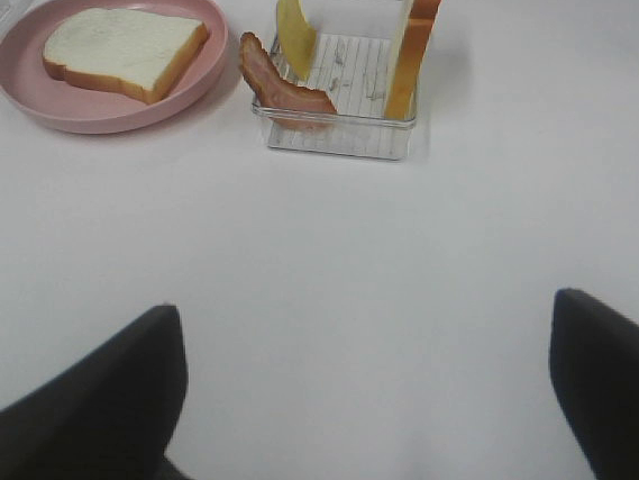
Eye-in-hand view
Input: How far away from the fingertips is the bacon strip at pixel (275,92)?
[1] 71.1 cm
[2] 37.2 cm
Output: 2
